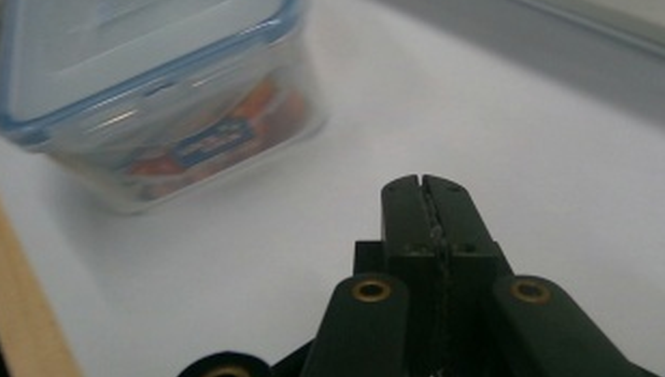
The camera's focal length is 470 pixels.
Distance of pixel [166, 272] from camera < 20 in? Yes.
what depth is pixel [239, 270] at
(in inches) 7.9
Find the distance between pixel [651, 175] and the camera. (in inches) 6.8
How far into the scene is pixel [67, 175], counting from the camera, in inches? 10.3
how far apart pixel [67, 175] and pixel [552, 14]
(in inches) 10.6
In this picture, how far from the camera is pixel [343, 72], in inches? 10.0
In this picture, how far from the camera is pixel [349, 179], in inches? 8.4
